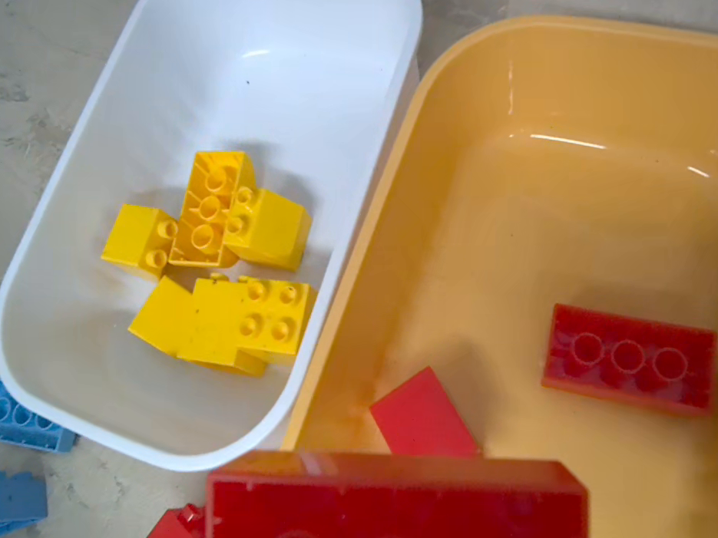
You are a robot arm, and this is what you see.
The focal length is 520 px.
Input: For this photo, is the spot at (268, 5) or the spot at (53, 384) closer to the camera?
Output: The spot at (53, 384).
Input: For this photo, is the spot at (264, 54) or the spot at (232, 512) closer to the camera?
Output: The spot at (232, 512).
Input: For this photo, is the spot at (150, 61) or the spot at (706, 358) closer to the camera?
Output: The spot at (706, 358).
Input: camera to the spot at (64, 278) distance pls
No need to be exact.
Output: About 11 in from the camera.
